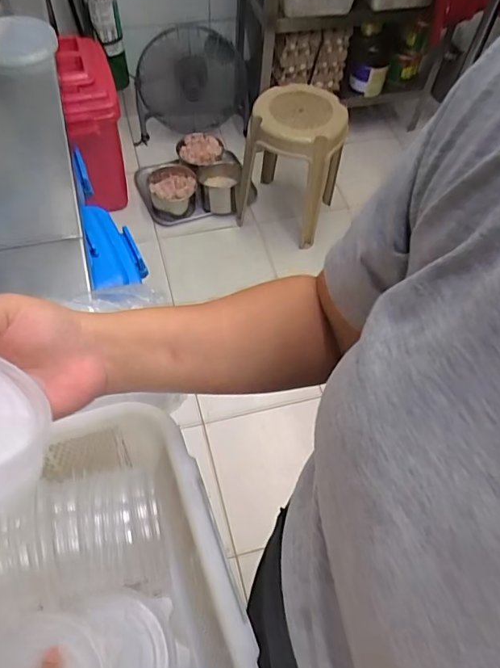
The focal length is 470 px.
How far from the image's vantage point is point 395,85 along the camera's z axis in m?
1.939

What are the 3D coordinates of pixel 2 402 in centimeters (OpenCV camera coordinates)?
(-12.9, 3.6, 24.3)

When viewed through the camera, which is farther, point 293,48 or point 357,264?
point 293,48

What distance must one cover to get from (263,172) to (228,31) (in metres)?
0.483

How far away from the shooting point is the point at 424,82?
195.8 centimetres

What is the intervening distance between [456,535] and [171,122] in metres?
2.348

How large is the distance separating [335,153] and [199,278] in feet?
2.338

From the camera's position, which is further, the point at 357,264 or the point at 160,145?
the point at 160,145

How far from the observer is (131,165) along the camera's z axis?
2.160 metres

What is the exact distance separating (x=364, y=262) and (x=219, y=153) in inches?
72.71

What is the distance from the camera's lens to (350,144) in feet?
6.484

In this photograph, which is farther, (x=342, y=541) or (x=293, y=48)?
(x=293, y=48)

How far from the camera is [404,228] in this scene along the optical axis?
0.857 ft

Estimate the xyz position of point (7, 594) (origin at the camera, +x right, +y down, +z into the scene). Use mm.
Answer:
(-203, 219, 375)

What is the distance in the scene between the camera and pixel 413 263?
0.803ft

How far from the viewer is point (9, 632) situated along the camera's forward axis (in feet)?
1.262

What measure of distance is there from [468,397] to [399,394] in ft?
0.087

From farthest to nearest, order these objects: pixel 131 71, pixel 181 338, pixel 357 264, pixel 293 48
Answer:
pixel 131 71 > pixel 293 48 > pixel 181 338 > pixel 357 264

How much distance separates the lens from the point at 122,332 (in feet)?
1.084

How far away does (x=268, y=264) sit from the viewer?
203.3 cm

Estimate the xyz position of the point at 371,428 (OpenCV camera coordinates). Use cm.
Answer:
(5.3, 4.2, 20.5)

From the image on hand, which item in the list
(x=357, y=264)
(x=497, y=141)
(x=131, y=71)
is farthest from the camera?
(x=131, y=71)

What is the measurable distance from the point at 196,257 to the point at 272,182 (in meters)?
0.432
